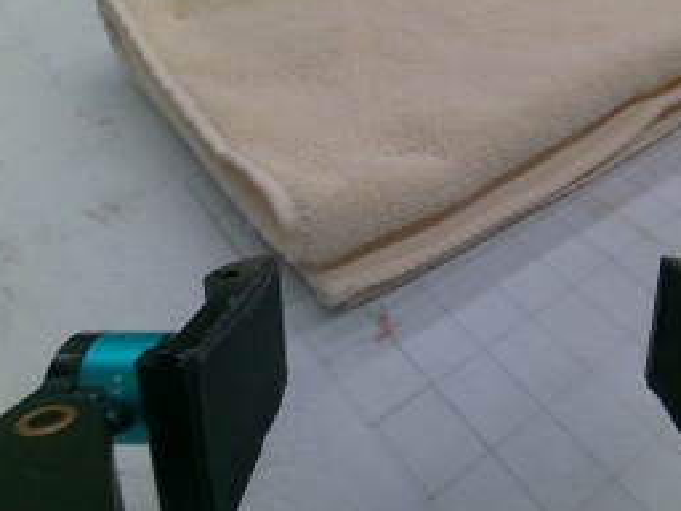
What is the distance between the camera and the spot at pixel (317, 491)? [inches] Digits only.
5.5
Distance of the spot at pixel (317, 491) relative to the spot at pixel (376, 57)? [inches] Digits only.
6.5
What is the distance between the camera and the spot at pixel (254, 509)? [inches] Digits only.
5.5
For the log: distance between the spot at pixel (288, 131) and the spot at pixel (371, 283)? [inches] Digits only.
2.3
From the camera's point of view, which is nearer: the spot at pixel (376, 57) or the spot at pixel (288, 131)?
spot at pixel (288, 131)
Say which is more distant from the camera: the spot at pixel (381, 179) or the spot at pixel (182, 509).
spot at pixel (381, 179)
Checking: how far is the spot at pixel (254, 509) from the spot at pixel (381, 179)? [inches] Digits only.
3.7
